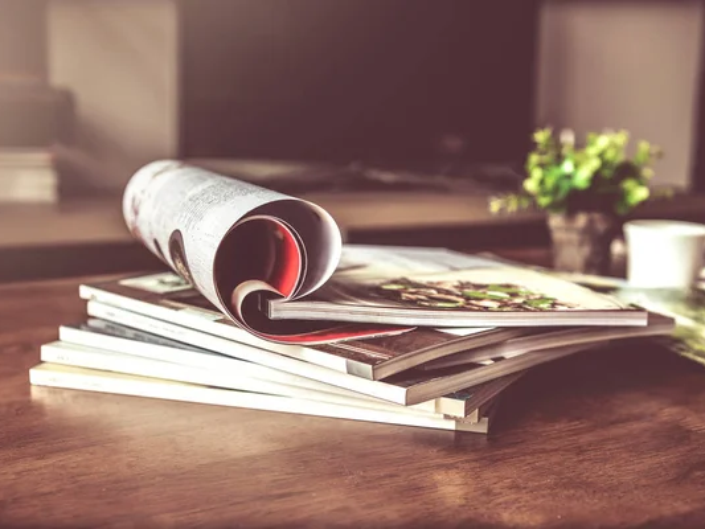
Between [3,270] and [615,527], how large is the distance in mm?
1898

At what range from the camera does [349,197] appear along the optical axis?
260cm

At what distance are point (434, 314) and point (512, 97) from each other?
2570 millimetres

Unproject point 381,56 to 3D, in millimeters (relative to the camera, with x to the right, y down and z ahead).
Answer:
(95, -676, 2822)

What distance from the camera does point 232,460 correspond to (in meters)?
0.50

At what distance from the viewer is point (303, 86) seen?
274cm

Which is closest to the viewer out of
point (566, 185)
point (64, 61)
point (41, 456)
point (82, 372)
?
point (41, 456)

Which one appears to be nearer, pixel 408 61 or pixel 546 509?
pixel 546 509

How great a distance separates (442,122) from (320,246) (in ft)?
7.85

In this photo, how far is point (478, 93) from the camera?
296 cm

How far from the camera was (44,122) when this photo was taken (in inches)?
88.3

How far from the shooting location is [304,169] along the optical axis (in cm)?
267

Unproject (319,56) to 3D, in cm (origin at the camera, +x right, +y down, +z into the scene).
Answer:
(-10, -66, 275)

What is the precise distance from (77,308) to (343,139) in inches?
76.5

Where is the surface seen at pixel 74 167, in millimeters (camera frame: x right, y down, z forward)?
(-848, -297, 2662)

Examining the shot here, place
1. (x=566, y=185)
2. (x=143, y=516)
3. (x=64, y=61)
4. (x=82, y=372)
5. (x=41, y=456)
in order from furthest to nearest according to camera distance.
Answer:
(x=64, y=61)
(x=566, y=185)
(x=82, y=372)
(x=41, y=456)
(x=143, y=516)

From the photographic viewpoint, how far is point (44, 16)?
253 centimetres

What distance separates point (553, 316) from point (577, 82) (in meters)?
2.83

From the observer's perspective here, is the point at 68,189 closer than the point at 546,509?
No

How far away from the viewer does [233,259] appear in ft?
2.16

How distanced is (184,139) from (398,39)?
2.55 ft

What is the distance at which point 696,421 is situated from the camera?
586 millimetres

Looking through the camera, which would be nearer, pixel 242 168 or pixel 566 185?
pixel 566 185
